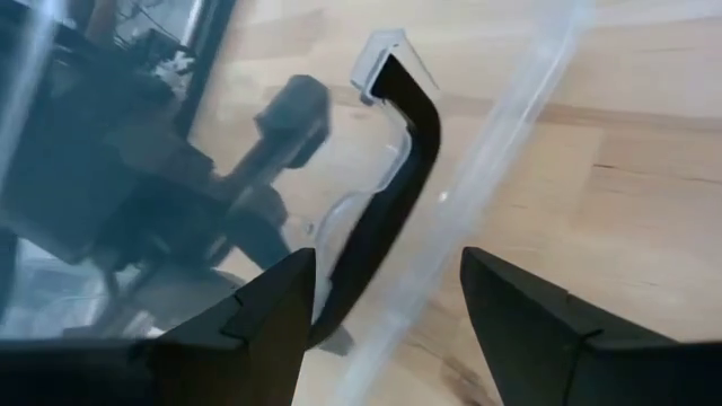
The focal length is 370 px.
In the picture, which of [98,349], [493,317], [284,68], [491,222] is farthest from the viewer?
[284,68]

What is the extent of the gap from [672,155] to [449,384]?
129mm

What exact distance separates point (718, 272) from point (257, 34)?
44.5 centimetres

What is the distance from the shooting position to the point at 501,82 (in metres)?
0.186

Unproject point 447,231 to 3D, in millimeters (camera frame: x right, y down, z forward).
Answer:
(45, 15, 187)

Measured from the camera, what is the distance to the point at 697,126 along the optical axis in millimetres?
127

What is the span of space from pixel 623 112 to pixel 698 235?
0.053 m

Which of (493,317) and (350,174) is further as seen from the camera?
(350,174)

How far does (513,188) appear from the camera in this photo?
0.168 meters

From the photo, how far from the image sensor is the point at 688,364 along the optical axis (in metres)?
0.043

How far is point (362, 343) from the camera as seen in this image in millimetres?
209

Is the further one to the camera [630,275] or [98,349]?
[630,275]

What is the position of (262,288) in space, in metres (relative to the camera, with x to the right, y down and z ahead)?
(-0.020, 0.018, 0.075)

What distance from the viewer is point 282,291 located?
7.3cm

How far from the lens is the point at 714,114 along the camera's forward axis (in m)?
0.125

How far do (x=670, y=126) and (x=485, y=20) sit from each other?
11.0 centimetres

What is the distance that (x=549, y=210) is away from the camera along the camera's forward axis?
6.09 inches

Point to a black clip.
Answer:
[395, 192]
